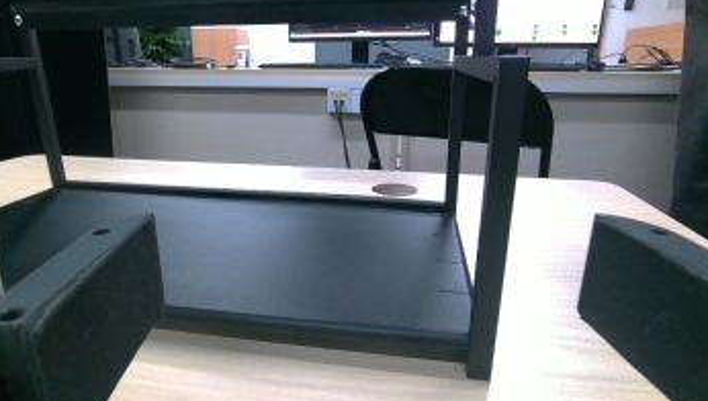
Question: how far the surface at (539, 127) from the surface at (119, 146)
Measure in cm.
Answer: about 157.6 centimetres

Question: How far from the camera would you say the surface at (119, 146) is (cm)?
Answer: about 177.5 centimetres

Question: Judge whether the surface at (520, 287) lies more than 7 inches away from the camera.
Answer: yes

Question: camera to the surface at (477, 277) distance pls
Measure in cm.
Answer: about 18.7 centimetres

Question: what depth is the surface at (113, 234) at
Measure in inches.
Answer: about 3.1 inches

